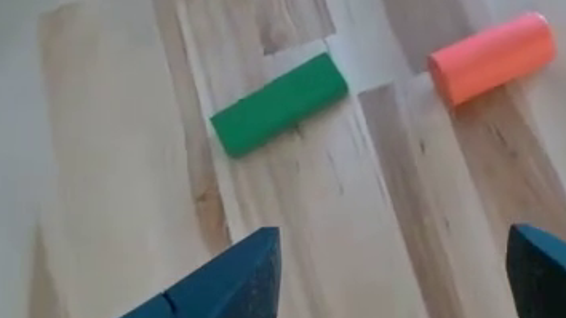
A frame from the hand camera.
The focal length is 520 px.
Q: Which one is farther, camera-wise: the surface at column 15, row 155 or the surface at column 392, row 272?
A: The surface at column 15, row 155 is the farther one.
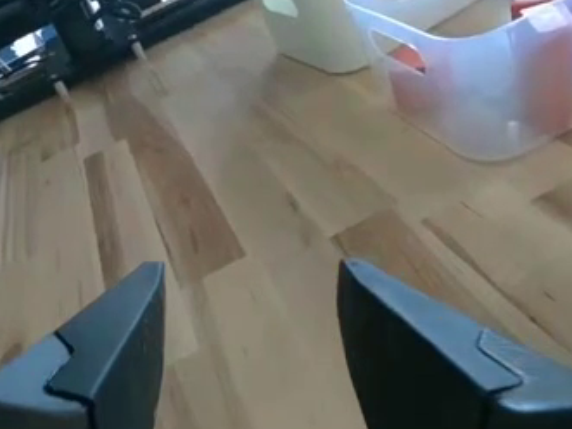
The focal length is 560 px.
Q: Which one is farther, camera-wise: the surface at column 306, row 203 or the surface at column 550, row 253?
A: The surface at column 306, row 203 is the farther one.
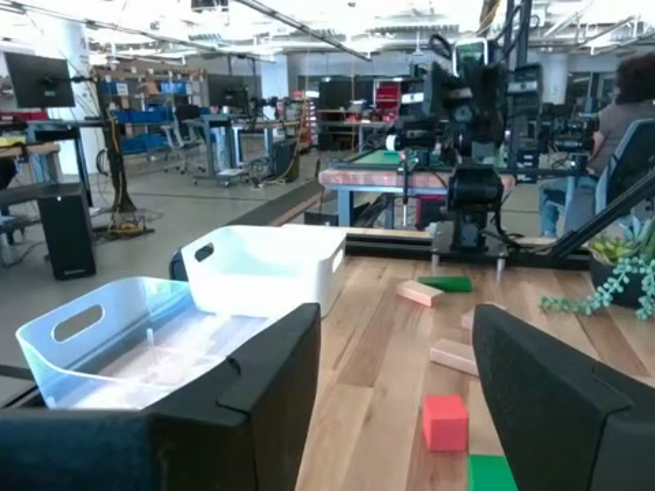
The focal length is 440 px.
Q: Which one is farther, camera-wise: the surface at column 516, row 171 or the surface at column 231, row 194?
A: The surface at column 231, row 194 is the farther one.
